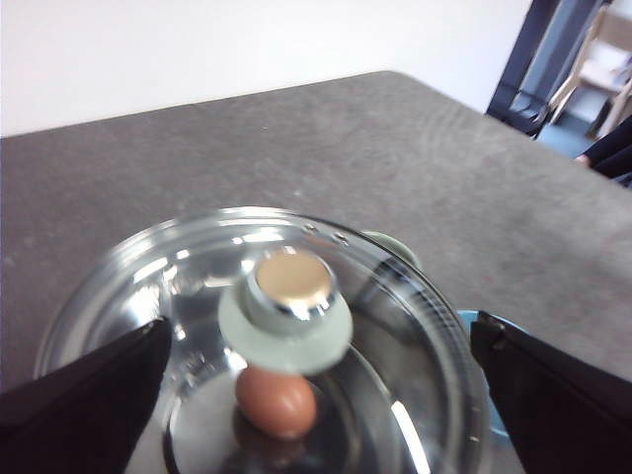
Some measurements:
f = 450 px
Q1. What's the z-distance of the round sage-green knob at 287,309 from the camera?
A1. approx. 216 millimeters

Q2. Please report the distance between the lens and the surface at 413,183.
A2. approx. 697 millimeters

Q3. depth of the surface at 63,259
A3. approx. 464 millimeters

